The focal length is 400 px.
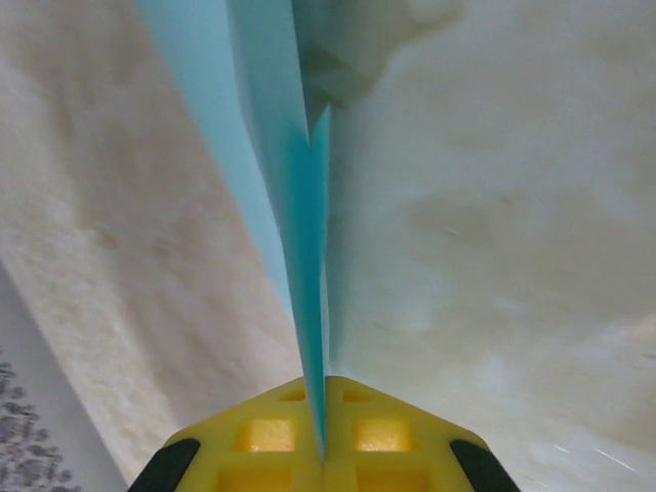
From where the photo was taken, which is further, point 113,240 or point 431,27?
point 113,240

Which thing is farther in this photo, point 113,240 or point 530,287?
point 113,240

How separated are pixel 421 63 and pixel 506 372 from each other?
8.2cm

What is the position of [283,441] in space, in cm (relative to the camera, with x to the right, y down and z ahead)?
(-0.7, 3.5, 7.4)

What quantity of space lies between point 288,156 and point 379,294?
0.165ft

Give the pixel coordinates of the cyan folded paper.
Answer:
[295,205]

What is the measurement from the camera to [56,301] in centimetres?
37.1

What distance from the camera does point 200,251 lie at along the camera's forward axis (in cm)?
18.1

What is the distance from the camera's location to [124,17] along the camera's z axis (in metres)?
0.153

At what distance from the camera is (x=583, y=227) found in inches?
3.30

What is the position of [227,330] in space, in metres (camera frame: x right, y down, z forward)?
(-0.045, 0.039, 0.193)

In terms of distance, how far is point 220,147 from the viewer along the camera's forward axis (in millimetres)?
147

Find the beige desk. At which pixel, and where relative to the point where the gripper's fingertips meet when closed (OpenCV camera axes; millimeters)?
[492, 256], offset (41, -32, 5)

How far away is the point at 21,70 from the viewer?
0.751ft

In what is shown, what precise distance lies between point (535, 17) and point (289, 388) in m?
0.087

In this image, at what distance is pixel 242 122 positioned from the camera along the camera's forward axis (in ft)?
0.450

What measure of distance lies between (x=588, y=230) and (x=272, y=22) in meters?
0.096

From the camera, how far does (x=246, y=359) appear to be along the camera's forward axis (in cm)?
19.1
